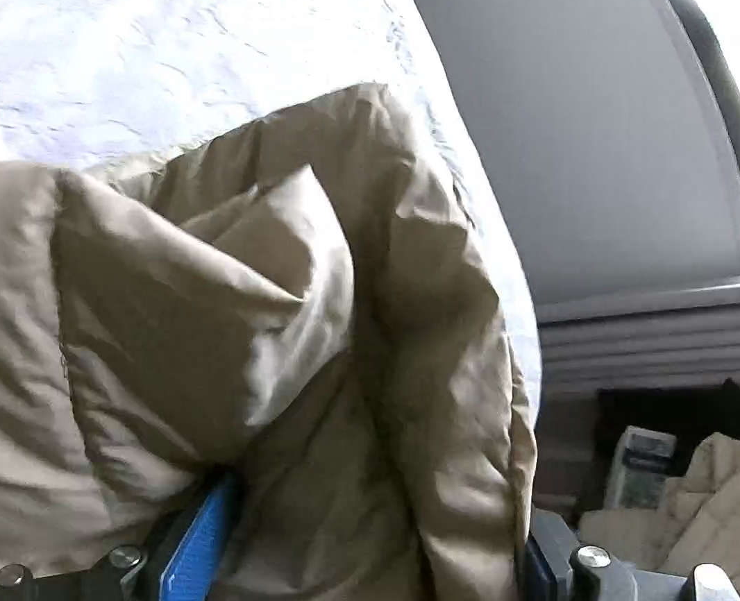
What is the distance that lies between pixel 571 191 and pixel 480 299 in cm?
87.9

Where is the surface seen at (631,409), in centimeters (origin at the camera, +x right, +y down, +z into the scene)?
(56.7, 21.3, 78.7)

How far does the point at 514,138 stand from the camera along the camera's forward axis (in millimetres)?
867

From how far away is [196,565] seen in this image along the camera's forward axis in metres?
0.074

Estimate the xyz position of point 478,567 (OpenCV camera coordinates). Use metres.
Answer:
(0.023, 0.053, 0.073)

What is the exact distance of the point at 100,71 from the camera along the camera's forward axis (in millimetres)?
182

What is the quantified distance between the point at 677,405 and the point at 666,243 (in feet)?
1.087

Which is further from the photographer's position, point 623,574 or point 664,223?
point 664,223

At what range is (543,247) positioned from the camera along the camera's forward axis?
90.7cm

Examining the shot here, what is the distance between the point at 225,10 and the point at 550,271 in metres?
0.838

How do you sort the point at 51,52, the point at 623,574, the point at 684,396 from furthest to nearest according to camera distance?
1. the point at 684,396
2. the point at 51,52
3. the point at 623,574

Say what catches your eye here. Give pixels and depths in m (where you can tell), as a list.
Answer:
- white box (640,465): 0.691 m
- large beige puffer jacket (248,316)
- crumpled cream garment (734,510)

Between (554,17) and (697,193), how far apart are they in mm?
463

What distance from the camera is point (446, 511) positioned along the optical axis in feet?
0.261

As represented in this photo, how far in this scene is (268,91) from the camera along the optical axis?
29.3 centimetres

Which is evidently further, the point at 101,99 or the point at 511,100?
the point at 511,100

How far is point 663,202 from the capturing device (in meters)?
0.712

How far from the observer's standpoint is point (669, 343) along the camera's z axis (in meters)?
0.728
